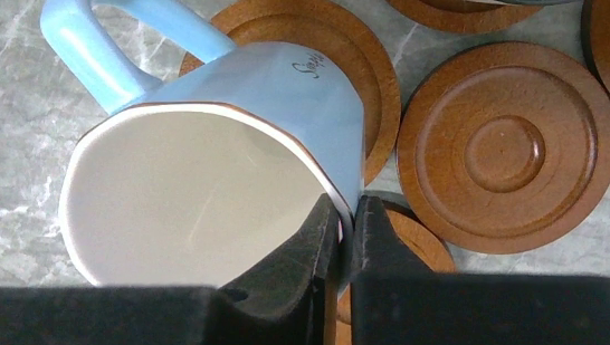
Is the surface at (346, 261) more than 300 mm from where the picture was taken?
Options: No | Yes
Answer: No
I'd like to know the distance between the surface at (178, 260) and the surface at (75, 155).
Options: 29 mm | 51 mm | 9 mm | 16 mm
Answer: 51 mm
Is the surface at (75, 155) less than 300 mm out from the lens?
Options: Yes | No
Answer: Yes
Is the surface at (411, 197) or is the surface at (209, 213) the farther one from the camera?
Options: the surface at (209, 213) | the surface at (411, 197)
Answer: the surface at (411, 197)
